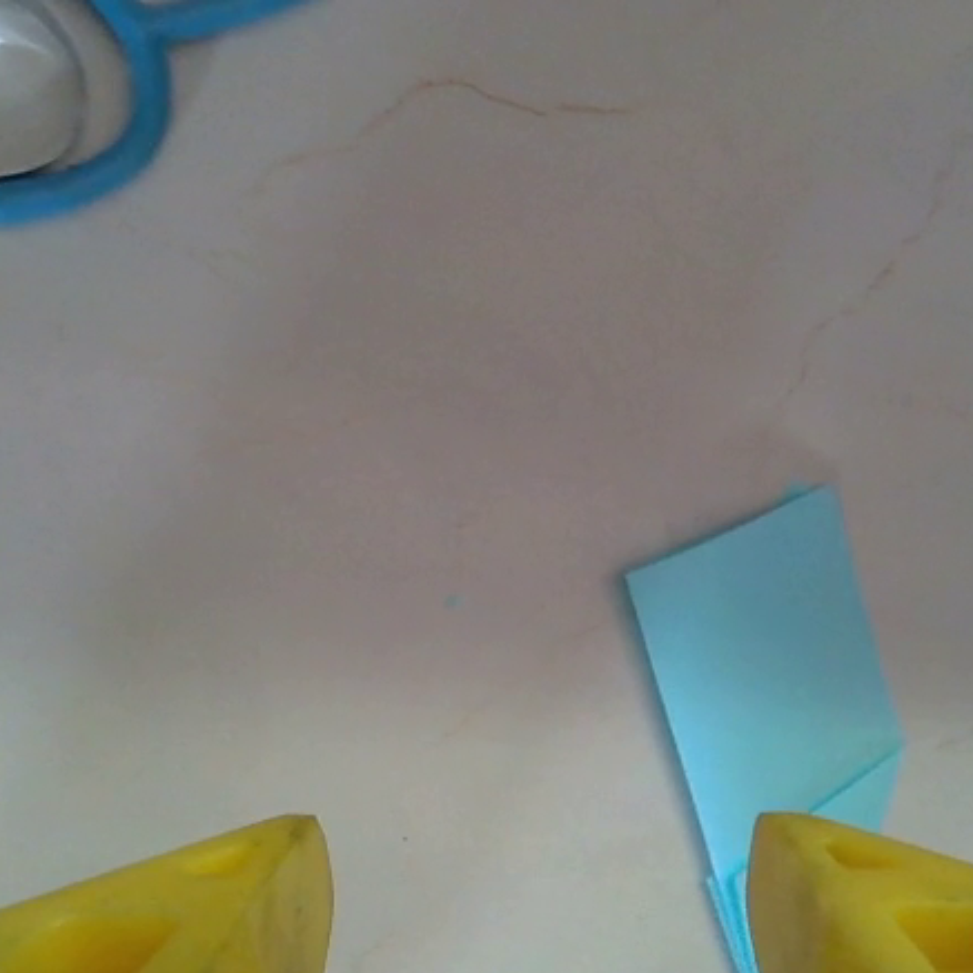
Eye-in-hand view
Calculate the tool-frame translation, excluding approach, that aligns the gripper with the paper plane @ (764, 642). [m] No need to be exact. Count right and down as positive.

[0.08, 0.09]

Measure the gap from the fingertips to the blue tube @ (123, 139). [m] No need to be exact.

0.20

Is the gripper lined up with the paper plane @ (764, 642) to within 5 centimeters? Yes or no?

no

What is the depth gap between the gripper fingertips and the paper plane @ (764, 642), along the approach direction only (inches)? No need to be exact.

7

